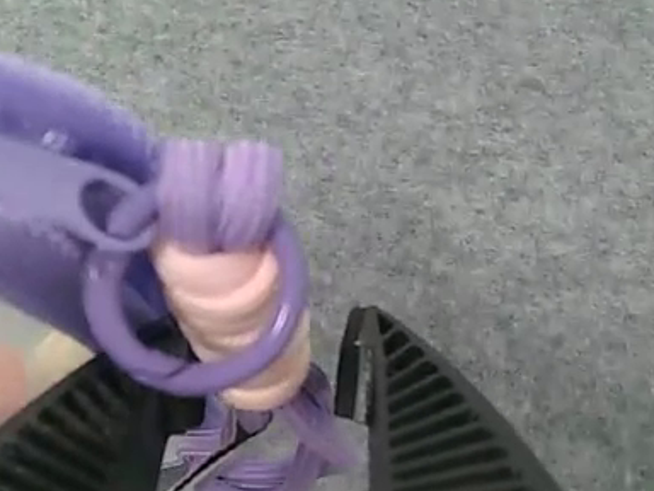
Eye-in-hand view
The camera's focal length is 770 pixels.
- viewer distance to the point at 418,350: 121 mm
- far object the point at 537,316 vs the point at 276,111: The point at 276,111
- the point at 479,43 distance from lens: 370 mm
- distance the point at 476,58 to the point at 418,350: 270 mm
